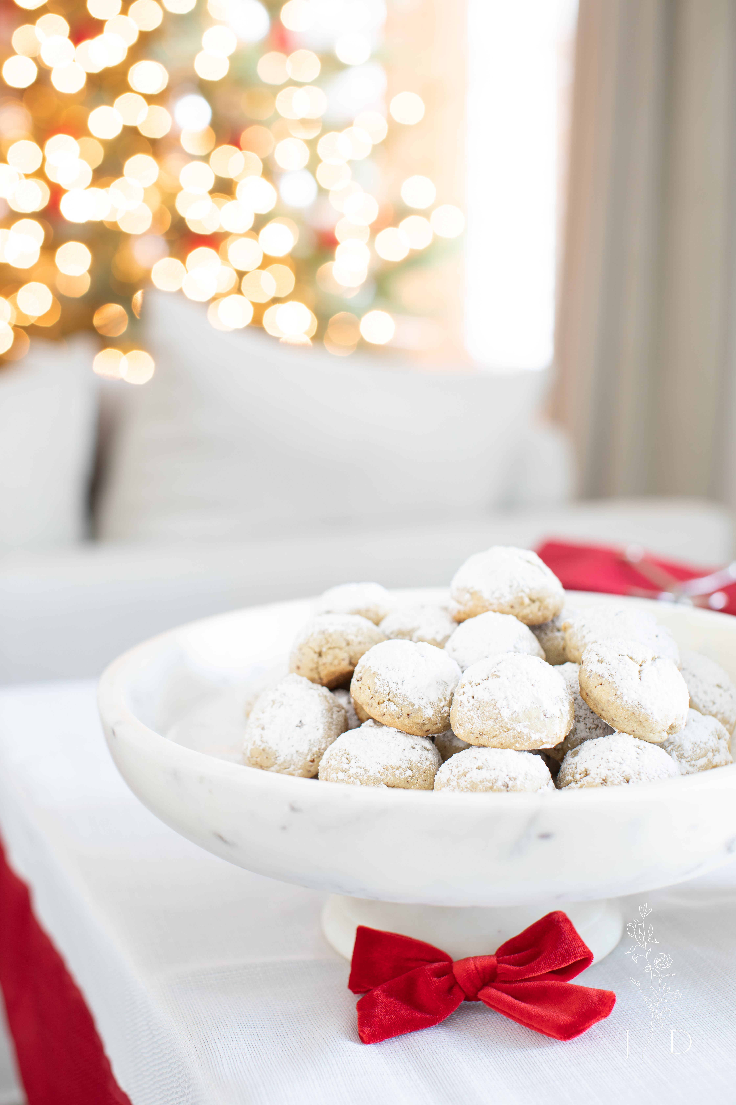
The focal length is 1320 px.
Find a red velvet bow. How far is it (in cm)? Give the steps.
Position in the image: (484, 979)
Edge pixels: (348, 984), (615, 995)
Size in the image = sqrt((615 - 348)^2 + (995 - 984)^2) = 267 px
Real size ≈ 9.2 cm
Depth = focal length * real size / size in the image = 1320 * 9.2 / 267 = 45.5 cm
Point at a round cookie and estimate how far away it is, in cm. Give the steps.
Position in the image: (381, 759)
Edge pixels: (322, 757), (439, 761)
Size in the image = sqrt((439 - 322)^2 + (761 - 757)^2) = 117 px
Real size ≈ 4.1 cm
Depth = focal length * real size / size in the image = 1320 * 4.1 / 117 = 46.3 cm
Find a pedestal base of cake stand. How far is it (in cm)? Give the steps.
Position in the image: (466, 923)
Edge pixels: (322, 923), (622, 925)
Size in the image = sqrt((622 - 322)^2 + (925 - 923)^2) = 300 px
Real size ≈ 11.0 cm
Depth = focal length * real size / size in the image = 1320 * 11.0 / 300 = 48.4 cm
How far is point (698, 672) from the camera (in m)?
0.512
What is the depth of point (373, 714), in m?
0.470
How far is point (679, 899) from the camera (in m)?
0.527
